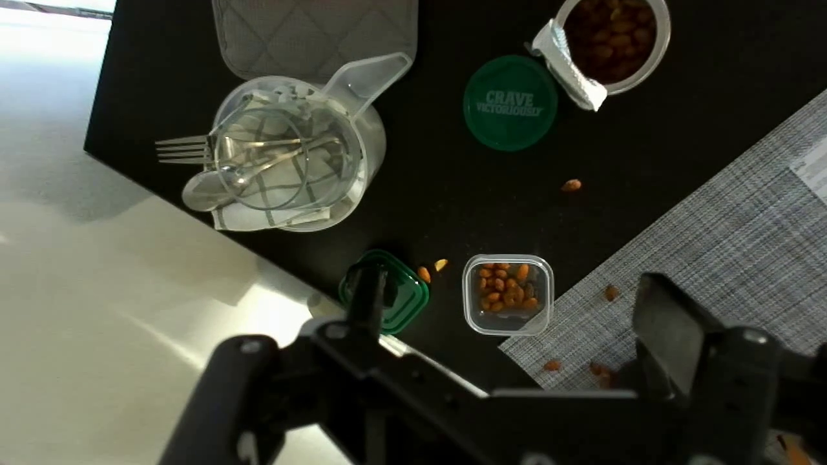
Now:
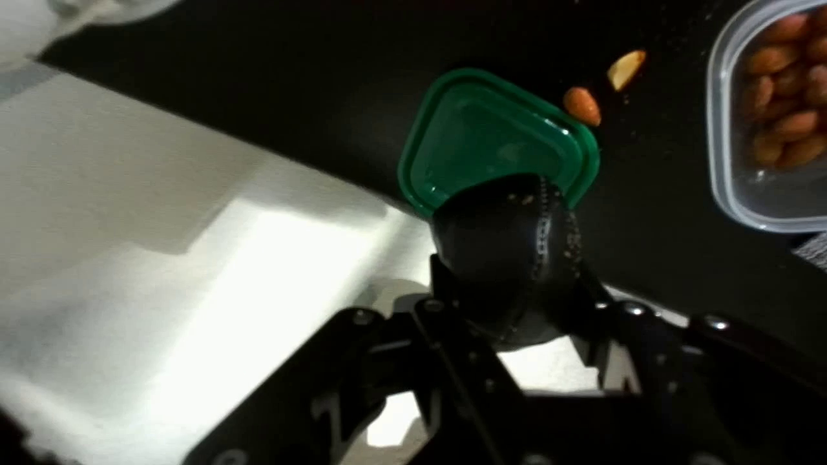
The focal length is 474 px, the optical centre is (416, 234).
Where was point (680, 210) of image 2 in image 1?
[459, 324]
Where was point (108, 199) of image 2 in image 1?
[194, 275]
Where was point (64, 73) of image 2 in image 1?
[154, 198]
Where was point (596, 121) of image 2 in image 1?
[428, 281]
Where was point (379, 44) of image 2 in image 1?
[345, 230]
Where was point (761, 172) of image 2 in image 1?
[482, 311]
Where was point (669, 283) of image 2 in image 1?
[454, 358]
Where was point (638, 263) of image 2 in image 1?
[441, 347]
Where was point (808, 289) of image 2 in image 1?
[505, 365]
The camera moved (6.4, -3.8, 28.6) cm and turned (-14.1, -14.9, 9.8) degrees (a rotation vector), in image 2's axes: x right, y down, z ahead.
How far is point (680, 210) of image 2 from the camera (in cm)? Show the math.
Match in image 1: (459, 324)
Lens distortion: small
Without the rotation = (459, 324) rotated by (14.1, 14.9, -9.8) degrees = (593, 188)
Shift in x = 593 - 680 = -87 px
Pixels from centre = 593 - 416 = 177 px
Depth = (focal length * move right - pixels from centre * move ahead) / shift = (474 * 6.4 - 177 * 28.6) / (-87) = (3033.6 - 5062.2) / (-87) = -2028.6 / (-87) = 23.3 cm
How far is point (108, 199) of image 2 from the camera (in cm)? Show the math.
Match in image 1: (194, 275)
Lens distortion: small
Without the rotation = (194, 275) rotated by (14.1, 14.9, -9.8) degrees = (330, 183)
Shift in x = 330 - 108 = 222 px
Pixels from centre = 330 - 416 = -86 px
Depth = (focal length * move right - pixels from centre * move ahead) / shift = (474 * 6.4 - (-86) * 28.6) / 222 = (3033.6 - (-2459.6)) / 222 = 5493.2 / 222 = 24.7 cm
